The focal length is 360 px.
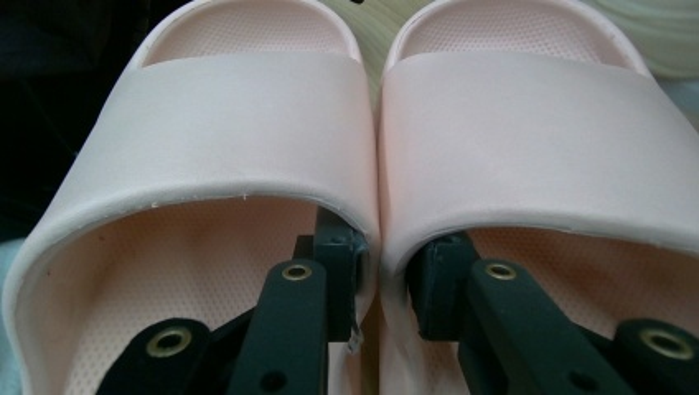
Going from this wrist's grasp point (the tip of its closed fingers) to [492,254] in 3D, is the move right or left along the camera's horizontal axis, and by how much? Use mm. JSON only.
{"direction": "right", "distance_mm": 43}

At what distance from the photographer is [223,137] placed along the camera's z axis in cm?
8.2

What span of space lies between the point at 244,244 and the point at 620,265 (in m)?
0.136

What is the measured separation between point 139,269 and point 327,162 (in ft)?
0.292

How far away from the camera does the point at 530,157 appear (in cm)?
7.7

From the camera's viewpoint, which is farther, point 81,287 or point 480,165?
point 81,287

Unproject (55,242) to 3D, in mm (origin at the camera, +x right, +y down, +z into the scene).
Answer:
(-63, 10, 76)

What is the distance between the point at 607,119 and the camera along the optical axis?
0.086m

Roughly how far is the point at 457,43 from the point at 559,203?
0.098 m

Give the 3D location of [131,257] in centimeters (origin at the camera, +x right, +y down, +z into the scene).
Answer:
(-7.8, 2.2, 12.8)

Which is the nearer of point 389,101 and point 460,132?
point 460,132

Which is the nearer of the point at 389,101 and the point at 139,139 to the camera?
the point at 139,139

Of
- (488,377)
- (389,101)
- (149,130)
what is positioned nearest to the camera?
(488,377)

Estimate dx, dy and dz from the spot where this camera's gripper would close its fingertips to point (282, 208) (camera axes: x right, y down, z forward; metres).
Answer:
(-0.038, -0.002, 0.049)

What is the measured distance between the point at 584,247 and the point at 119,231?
157 millimetres

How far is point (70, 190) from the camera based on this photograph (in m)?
0.080

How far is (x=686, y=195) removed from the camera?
0.239 ft

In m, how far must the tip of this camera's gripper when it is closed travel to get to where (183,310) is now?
0.073

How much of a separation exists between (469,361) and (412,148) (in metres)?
0.050

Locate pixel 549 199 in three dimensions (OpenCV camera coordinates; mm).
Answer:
(39, 1, 70)

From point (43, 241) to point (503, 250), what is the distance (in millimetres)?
133

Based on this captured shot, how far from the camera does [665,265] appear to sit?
0.329 ft

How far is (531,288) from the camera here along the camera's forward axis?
6.3 centimetres

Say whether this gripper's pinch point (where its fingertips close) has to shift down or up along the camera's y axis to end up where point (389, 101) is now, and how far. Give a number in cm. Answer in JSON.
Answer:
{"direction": "up", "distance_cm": 3.8}

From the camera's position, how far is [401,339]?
0.095 m

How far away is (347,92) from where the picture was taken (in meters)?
0.106

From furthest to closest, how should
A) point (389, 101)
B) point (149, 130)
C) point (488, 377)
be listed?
point (389, 101), point (149, 130), point (488, 377)
